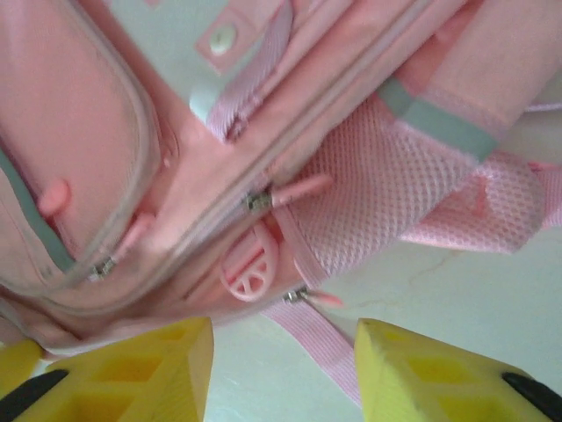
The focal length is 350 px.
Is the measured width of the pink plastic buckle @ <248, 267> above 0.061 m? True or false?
False.

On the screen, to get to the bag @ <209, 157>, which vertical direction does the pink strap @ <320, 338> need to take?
Up.

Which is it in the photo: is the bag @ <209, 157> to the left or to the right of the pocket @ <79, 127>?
Right.

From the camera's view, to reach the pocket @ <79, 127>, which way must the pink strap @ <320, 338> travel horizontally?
Left.

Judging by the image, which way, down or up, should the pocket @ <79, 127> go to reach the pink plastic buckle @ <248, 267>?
Down.

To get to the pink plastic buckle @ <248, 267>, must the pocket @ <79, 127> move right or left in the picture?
Right.

